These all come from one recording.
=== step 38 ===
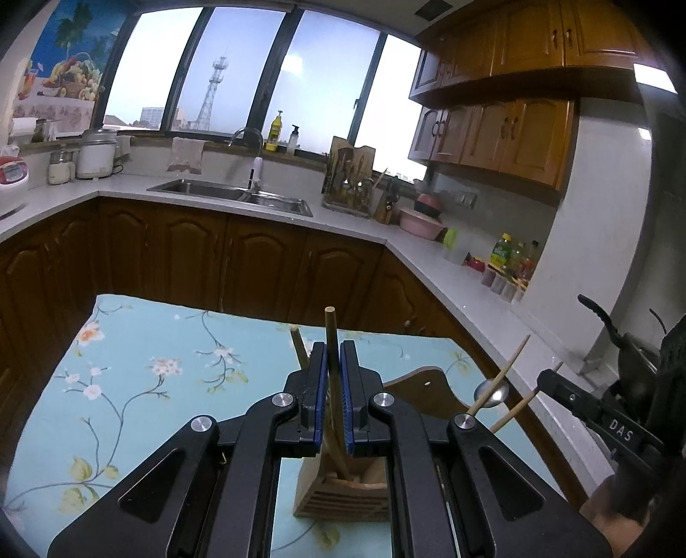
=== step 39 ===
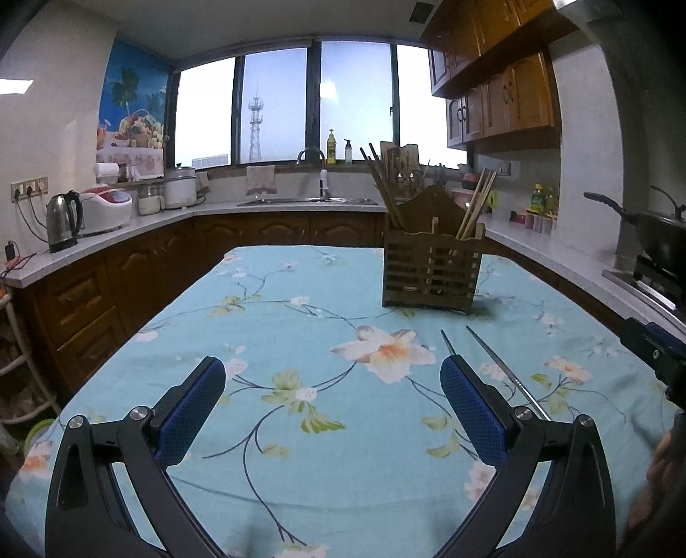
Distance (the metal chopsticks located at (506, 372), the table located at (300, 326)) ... 25.9 cm
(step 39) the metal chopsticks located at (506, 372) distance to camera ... 23.3 cm
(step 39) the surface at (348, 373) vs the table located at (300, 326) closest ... the surface at (348, 373)
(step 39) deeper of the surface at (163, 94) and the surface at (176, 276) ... the surface at (163, 94)
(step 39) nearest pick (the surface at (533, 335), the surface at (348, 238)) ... the surface at (533, 335)
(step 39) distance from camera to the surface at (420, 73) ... 159.3 cm
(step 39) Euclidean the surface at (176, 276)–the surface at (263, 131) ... 135.6 cm
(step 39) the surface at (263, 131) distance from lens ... 185.4 cm
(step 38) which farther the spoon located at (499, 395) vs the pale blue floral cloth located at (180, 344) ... the pale blue floral cloth
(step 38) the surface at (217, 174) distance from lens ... 141.7 cm
